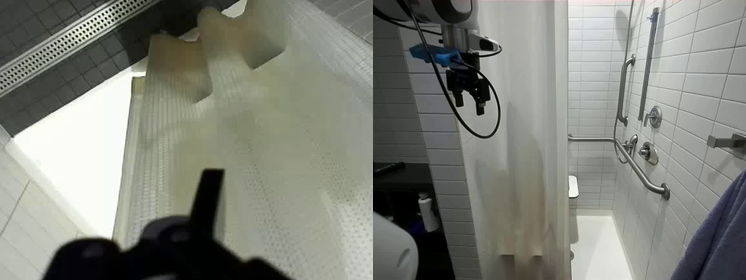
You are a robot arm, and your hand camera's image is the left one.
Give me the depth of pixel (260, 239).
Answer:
roughly 53.1 cm
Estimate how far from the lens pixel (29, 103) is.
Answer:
roughly 165.1 cm
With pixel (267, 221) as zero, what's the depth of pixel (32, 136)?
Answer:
roughly 109.6 cm
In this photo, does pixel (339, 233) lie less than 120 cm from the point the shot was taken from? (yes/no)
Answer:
yes
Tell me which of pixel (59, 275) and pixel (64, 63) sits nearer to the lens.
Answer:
pixel (59, 275)
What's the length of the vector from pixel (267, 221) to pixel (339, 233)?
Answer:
roughly 9.7 cm
